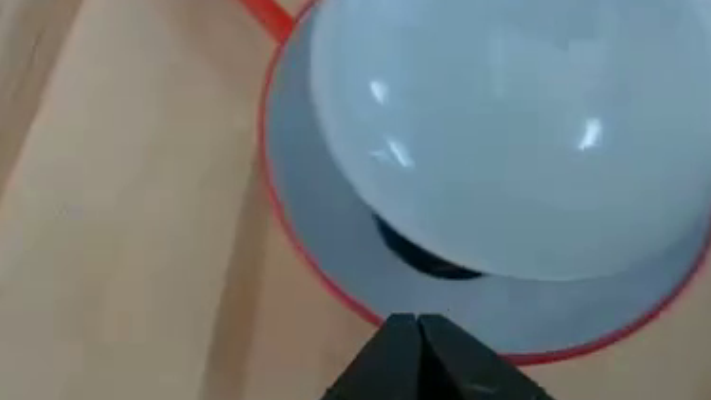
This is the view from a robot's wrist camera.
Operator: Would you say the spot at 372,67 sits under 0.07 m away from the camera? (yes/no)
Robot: No
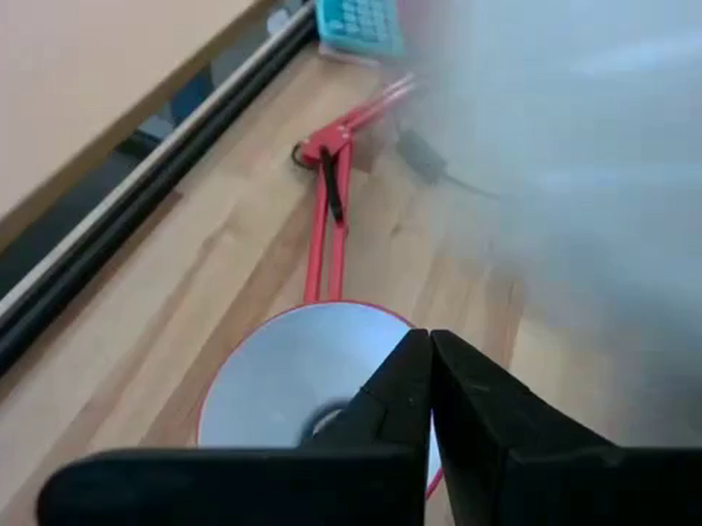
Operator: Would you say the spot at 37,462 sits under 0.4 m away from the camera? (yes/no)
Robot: Yes
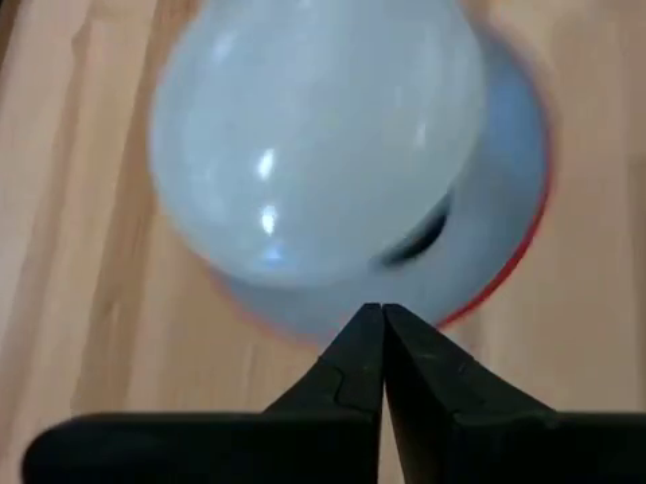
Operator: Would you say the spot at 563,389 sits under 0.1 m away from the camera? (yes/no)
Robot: No
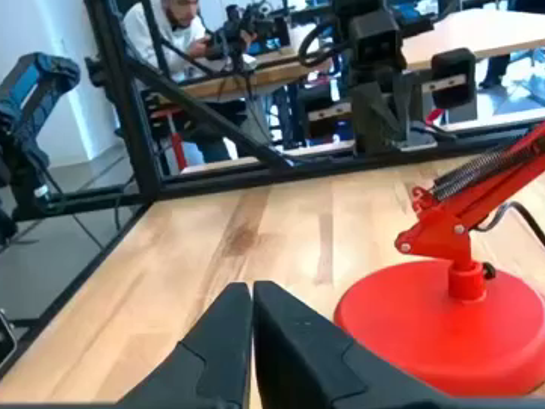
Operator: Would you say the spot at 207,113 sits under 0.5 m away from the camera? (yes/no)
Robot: No
